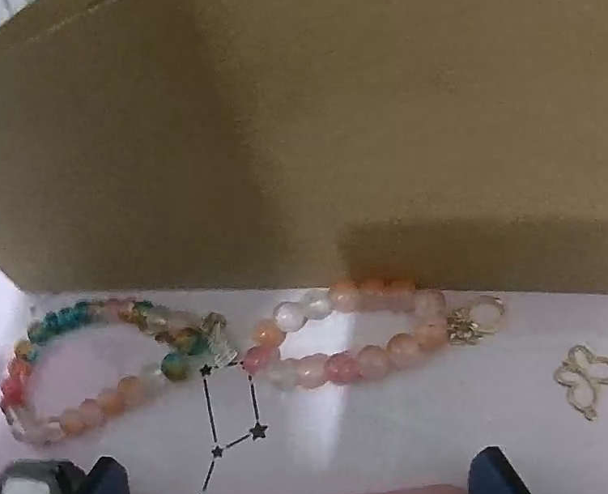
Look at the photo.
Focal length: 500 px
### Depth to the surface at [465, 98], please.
It's 4.4 inches away.

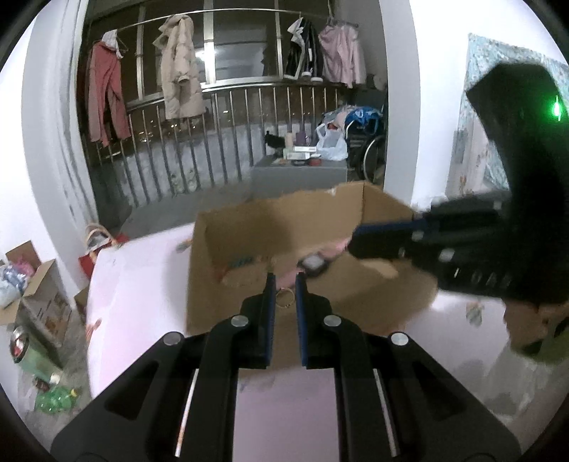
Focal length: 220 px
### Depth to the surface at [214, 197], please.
It's 77.9 inches away.

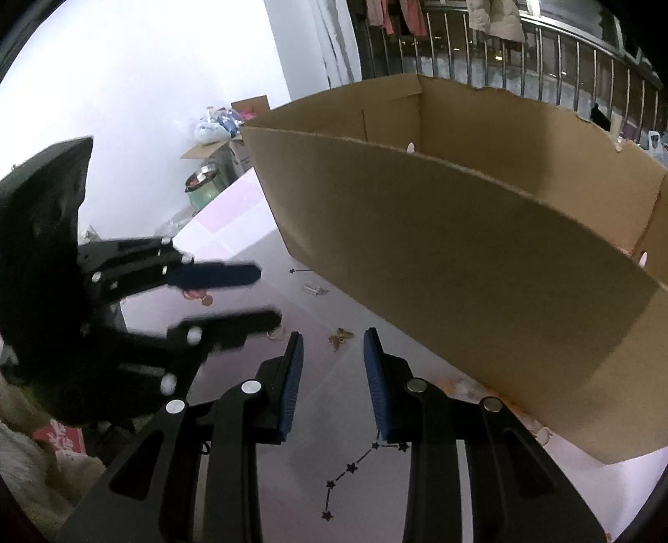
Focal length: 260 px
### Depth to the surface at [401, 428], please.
It's 2.5 inches away.

